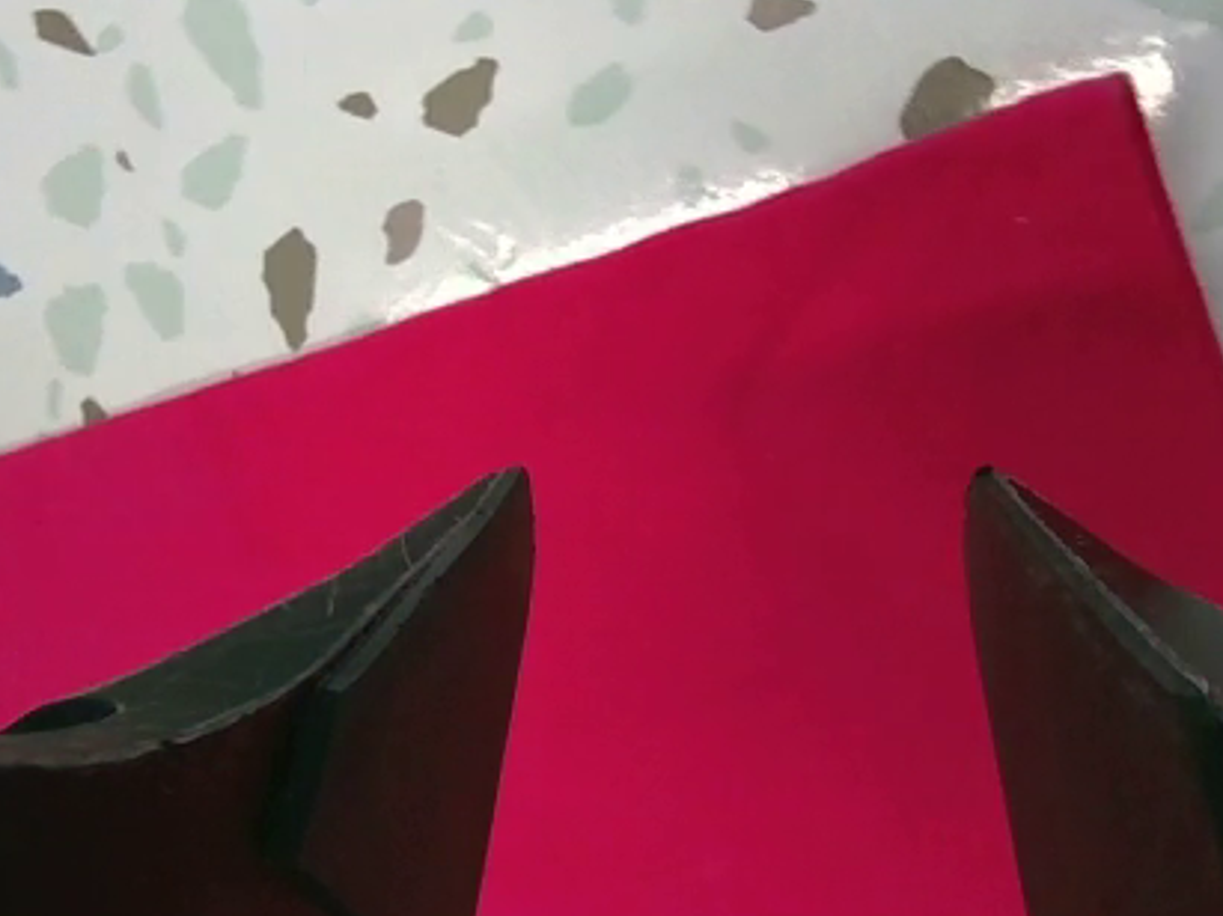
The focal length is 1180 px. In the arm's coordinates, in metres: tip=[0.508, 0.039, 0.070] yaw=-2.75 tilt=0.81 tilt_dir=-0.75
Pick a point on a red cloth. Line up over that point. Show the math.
Red cloth: at (748, 855)
Going straight down, the gripper lands at: (874, 422)
Error right in the picture ≈ -0.025 m
Error up in the picture ≈ -0.087 m
Picture right, in the arm's axes = (cos(yaw), sin(yaw)) = (cos(-2.75), sin(-2.75)) = (-0.924, -0.382)
Picture up, in the arm's axes = (-sin(yaw), cos(yaw)) = (0.382, -0.924)
Move = error right × picture right + error up × picture up = -0.025 × (-0.924, -0.382) + (-0.087) × (0.382, -0.924) = (-0.010, 0.090) m
Target = tip + move = (0.508, 0.039) + (-0.010, 0.090) = (0.498, 0.129) m
Length of the move = √((-0.010)² + 0.090²) = 0.091 m
Lined up already (within 0.02 m)? 0.091 ≥ 0.02, so no
